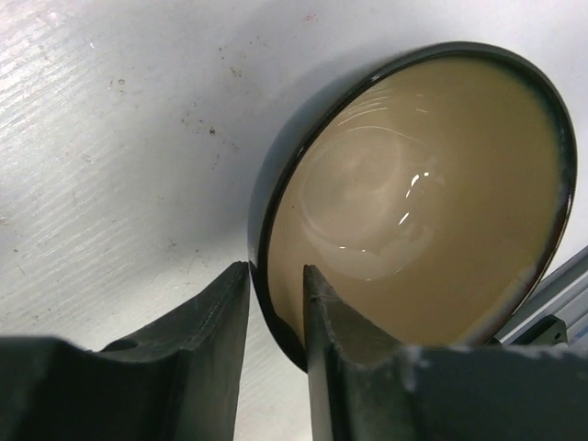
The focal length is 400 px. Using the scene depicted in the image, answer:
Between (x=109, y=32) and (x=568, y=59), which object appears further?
(x=568, y=59)

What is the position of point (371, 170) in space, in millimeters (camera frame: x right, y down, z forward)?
(35, -22, 178)

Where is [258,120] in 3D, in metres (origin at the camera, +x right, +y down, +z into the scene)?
(-0.015, -0.041, 0.164)

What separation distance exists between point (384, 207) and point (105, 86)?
0.124m

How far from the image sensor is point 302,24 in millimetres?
157

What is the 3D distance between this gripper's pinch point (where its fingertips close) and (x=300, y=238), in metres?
0.027

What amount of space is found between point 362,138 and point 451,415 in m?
0.150

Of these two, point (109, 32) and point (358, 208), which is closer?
point (109, 32)

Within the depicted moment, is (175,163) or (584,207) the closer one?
(175,163)

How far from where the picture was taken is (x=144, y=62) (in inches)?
5.54

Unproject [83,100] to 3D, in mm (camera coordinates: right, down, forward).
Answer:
(-74, -42, 138)

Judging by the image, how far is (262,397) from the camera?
0.723 feet

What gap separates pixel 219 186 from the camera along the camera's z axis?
0.167 metres

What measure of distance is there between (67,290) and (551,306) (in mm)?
329

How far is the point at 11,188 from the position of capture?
0.453ft

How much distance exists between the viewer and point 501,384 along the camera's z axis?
0.031m

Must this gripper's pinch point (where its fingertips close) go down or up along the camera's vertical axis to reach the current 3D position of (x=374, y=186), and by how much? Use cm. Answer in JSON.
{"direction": "up", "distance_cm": 3.4}

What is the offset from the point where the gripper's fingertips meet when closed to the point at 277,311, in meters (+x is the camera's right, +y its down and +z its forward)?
(0.002, 0.010, -0.023)

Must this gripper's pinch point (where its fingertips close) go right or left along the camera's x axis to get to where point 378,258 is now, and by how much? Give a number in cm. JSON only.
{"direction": "right", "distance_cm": 4.6}

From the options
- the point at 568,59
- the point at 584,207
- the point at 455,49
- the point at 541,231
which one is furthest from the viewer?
the point at 584,207

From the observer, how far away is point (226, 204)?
0.171 metres

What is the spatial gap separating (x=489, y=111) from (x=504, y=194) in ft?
0.116

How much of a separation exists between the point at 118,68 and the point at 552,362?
149mm

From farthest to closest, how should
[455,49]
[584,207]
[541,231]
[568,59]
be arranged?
[584,207]
[568,59]
[541,231]
[455,49]

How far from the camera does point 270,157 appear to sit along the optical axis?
0.562 ft

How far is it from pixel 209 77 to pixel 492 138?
110mm

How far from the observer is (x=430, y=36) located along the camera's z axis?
0.592ft
